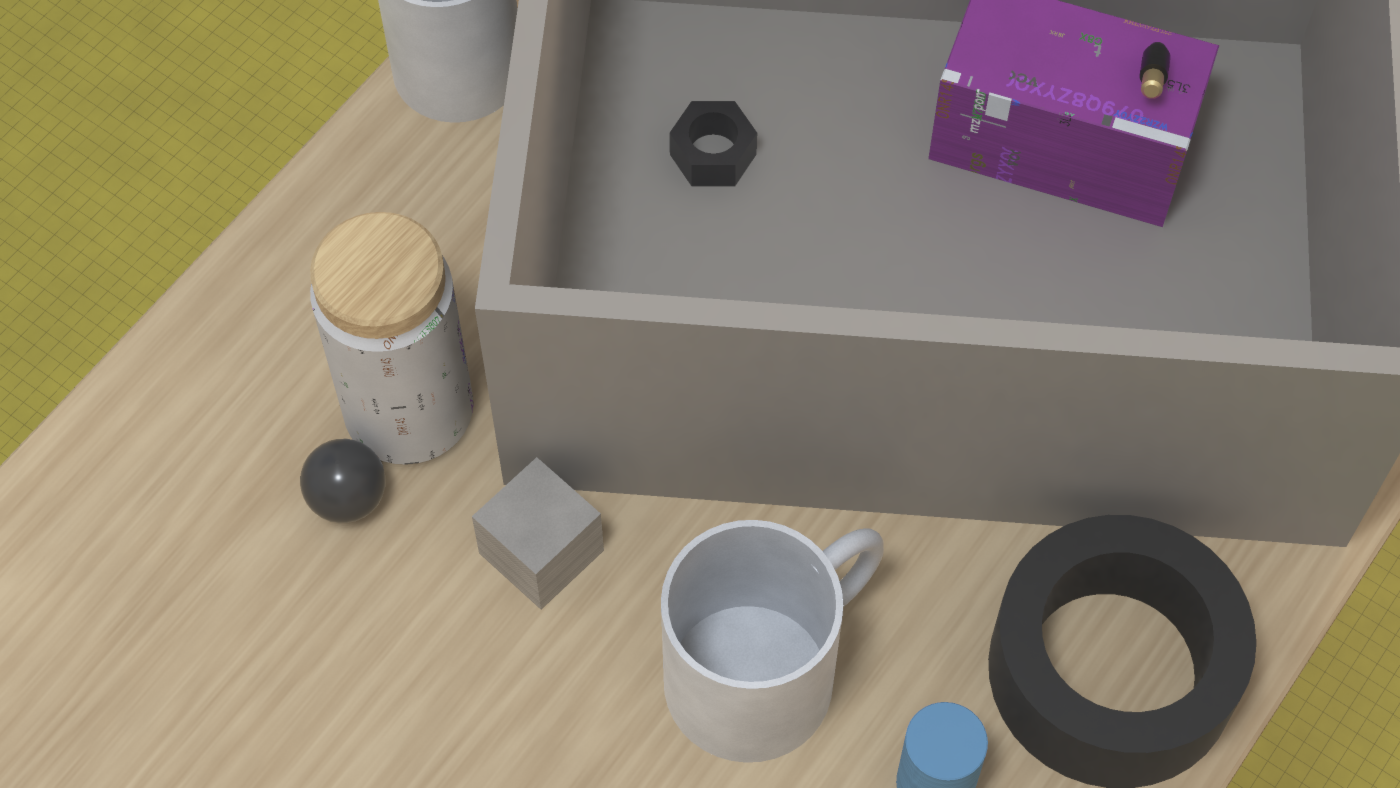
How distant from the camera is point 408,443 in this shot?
3.774ft

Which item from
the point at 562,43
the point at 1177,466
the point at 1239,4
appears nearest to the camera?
the point at 1177,466

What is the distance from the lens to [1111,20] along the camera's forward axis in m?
1.21

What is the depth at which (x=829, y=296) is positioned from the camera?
121.6cm

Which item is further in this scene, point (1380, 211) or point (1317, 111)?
point (1317, 111)

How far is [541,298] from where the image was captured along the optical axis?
1.02 meters

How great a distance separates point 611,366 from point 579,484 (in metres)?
0.12

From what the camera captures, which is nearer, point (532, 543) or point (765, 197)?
point (532, 543)

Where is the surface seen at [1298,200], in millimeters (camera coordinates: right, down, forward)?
(303, -98, 1242)

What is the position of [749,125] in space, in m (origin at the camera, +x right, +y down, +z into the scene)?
(0.025, -0.136, 1.238)

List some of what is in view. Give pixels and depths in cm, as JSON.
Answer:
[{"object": "block", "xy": [538, 533], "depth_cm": 111.3}]

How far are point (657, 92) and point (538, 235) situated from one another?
177 mm

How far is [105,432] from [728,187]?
0.33 m

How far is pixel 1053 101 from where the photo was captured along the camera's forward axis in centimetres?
118.4

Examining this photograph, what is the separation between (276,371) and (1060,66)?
41.1 centimetres

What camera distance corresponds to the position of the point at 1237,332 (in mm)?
1206

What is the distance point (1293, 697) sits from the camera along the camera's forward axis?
2.11 m

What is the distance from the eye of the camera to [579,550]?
1128 mm
